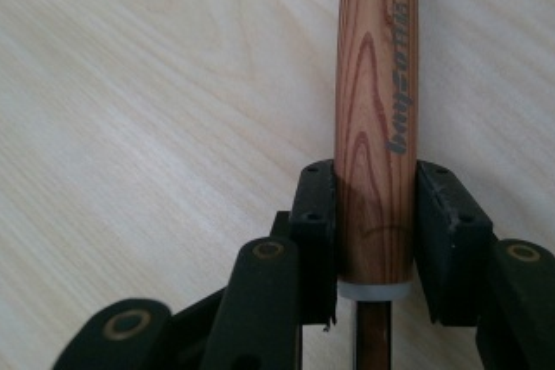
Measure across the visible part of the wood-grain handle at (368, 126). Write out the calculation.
Actual span ≈ 1.8 cm
Edges: (335, 126), (414, 128)
Apparent span = √((414 - 335)² + (128 - 126)²) = 79 px
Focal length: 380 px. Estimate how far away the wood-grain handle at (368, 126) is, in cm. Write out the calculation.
Distance = focal length · actual span / apparent span = 380 · 1.8 / 79 = 8.7 cm
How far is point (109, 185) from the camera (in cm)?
12.2
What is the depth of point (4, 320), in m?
0.123
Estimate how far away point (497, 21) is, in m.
0.112
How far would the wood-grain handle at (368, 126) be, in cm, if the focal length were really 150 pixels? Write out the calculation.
Distance = focal length · actual span / apparent span = 150 · 1.8 / 79 = 3.4 cm
